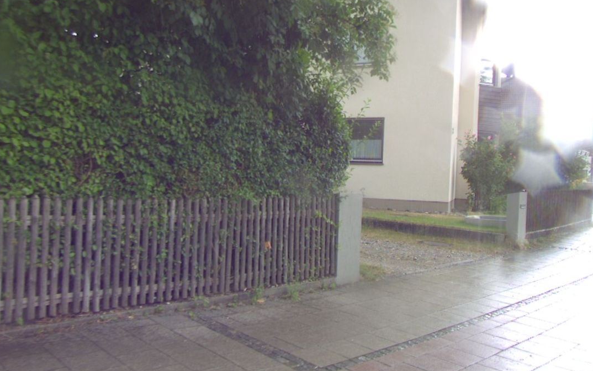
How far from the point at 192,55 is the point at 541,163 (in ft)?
59.3

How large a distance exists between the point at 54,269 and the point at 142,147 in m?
1.32

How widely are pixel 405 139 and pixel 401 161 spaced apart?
0.67 metres

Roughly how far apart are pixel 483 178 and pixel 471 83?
3834 millimetres

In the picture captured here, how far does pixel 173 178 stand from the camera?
5343mm

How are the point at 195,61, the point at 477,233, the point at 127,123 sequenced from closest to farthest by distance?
the point at 127,123
the point at 195,61
the point at 477,233

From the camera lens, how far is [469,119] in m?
20.3

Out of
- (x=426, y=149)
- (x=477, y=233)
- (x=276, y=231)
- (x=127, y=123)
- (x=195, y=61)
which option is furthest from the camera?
(x=426, y=149)

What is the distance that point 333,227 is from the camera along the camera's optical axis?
7.09m

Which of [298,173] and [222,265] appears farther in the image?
[298,173]

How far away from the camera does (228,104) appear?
19.3 ft

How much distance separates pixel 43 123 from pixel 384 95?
45.3 ft

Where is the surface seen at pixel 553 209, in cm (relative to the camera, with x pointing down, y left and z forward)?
(56, -614, 1393)

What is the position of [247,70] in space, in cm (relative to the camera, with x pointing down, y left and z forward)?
(-128, 58, 630)

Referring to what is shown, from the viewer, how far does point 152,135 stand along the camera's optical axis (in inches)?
203

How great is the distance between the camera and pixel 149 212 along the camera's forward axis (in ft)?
16.6

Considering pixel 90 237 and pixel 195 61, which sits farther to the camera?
pixel 195 61

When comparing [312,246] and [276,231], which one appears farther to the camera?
[312,246]

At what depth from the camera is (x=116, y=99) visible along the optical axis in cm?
542

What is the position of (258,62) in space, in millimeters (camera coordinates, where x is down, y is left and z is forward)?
(-1374, 448, 6385)

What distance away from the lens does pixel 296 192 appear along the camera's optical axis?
21.8 feet

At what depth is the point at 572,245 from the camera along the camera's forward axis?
12450 mm

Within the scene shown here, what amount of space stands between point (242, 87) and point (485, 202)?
13.8 meters
